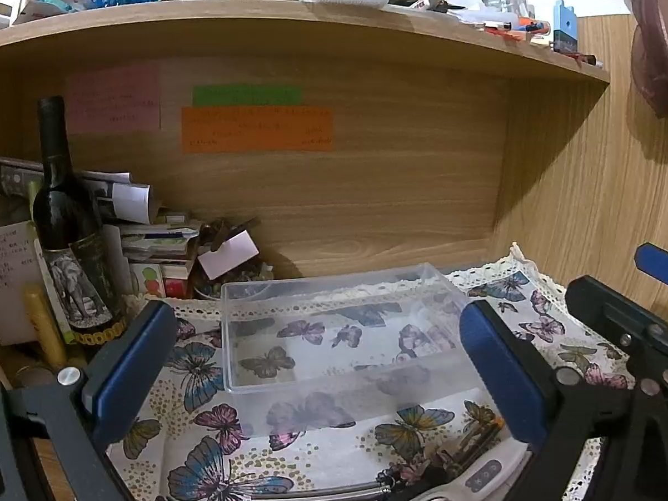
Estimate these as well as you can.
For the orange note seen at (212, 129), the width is 6 cm.
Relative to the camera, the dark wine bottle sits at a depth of 24 cm.
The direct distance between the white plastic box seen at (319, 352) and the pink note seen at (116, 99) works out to 41 cm.
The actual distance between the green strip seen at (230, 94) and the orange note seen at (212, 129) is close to 5 cm.
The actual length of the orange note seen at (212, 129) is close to 21 cm.
